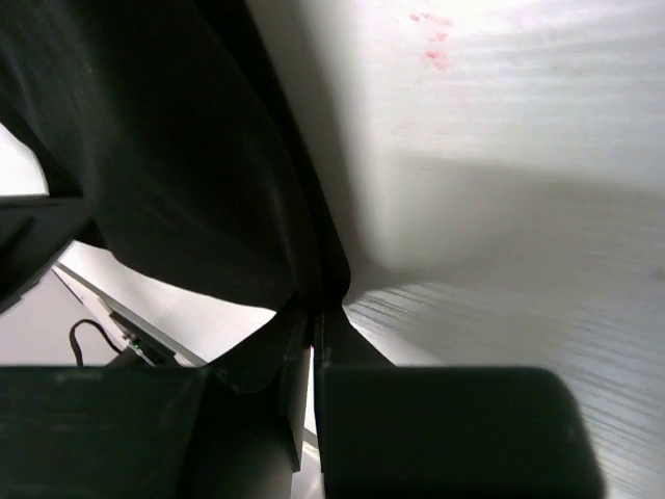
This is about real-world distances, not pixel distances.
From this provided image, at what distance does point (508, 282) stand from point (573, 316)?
1.5 centimetres

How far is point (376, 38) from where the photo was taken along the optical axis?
0.076m

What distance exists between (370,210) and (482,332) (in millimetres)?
45

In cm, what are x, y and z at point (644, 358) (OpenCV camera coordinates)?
(6.5, 2.1, 8.4)

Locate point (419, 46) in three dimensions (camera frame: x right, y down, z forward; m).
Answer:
(0.015, -0.037, 0.072)

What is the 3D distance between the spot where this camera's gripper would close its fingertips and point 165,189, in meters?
0.069

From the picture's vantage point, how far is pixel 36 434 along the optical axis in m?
0.032

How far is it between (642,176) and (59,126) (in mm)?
229

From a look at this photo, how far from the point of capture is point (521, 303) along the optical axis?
0.096 metres

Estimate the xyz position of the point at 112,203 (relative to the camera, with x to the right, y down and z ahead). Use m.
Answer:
(-0.103, -0.025, 0.189)

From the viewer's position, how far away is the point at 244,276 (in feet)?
0.552

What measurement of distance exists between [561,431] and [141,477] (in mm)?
33

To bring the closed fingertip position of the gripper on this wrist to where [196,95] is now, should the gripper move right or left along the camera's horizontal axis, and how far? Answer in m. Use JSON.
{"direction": "left", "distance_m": 0.032}

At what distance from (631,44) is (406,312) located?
0.293 feet

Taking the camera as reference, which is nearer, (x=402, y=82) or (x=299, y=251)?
(x=402, y=82)

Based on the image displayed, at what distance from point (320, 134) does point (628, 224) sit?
6.8 centimetres

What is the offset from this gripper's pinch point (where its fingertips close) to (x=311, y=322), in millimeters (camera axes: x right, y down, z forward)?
(-1, 5, -17)

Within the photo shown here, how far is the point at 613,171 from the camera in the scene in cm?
6.5

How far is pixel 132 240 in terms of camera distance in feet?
0.678

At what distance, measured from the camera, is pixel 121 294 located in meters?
0.468

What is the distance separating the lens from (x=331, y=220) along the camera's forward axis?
12.2 cm

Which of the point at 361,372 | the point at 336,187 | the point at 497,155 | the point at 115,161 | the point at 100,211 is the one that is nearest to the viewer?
the point at 361,372

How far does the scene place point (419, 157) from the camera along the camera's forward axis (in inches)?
3.46

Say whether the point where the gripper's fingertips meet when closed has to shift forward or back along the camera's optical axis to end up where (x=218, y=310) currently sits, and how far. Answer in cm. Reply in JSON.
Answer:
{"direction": "forward", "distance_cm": 11.0}

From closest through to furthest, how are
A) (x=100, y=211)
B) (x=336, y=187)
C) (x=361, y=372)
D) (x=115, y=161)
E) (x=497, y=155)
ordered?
(x=361, y=372) < (x=497, y=155) < (x=336, y=187) < (x=115, y=161) < (x=100, y=211)

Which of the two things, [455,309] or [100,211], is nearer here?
[455,309]

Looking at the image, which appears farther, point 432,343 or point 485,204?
point 432,343
